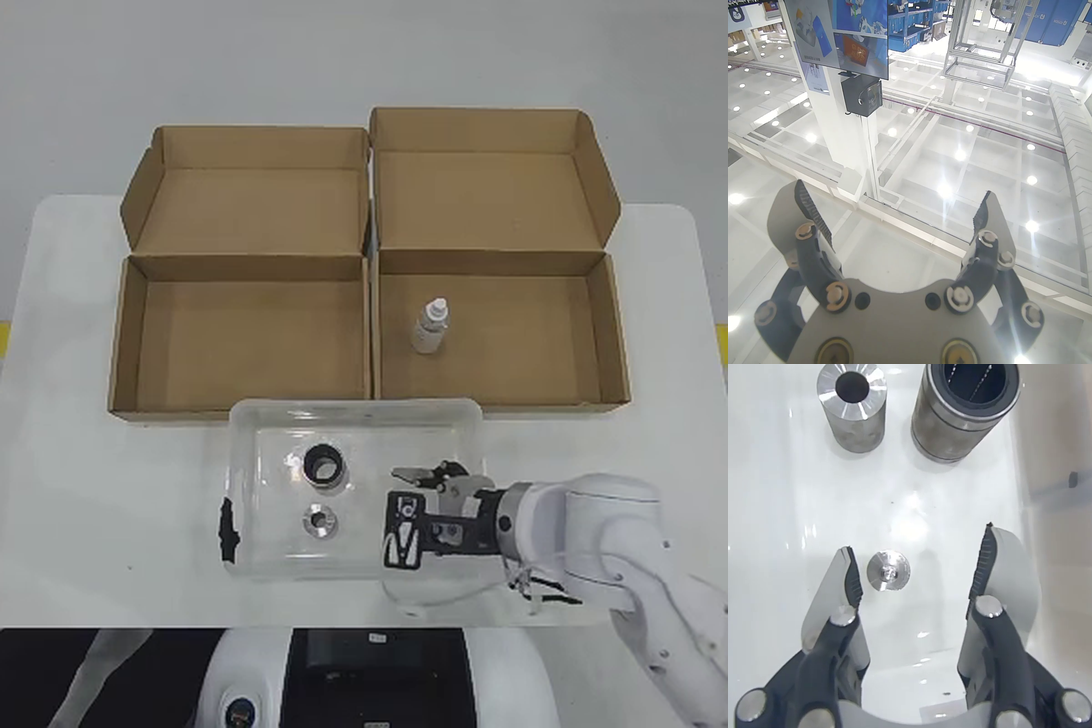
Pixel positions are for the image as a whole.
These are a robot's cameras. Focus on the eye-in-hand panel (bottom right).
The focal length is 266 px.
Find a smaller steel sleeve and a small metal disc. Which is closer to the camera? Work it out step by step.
Smaller steel sleeve: pixel (853, 403), depth ~ 15.0 cm
Small metal disc: pixel (887, 571), depth ~ 19.0 cm
Depths: 15.0 < 19.0
Answer: smaller steel sleeve
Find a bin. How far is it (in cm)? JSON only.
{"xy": [1079, 542], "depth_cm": 16.0}
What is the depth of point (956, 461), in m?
0.201
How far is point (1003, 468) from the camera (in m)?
0.209
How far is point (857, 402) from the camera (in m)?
0.150
